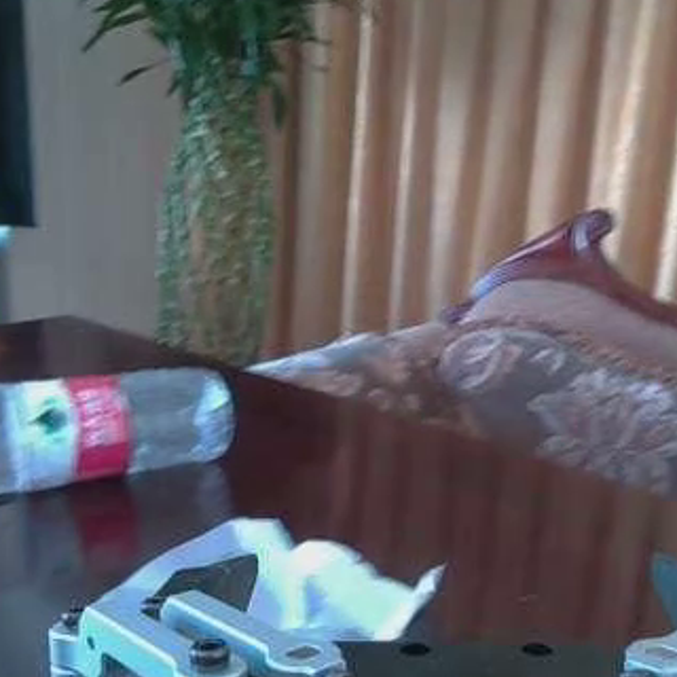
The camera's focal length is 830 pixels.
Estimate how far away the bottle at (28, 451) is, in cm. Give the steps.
True size ≈ 6.2 cm
Edges: (22, 380), (32, 492)
Size in pixels = √((32 − 22)² + (492 − 380)²) = 112 px
Distance from the camera = focal length × true size ÷ size in pixels = 830 × 6.2 ÷ 112 = 45.9 cm
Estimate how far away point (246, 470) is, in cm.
52.1
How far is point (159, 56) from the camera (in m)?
2.839
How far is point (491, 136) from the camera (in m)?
2.467
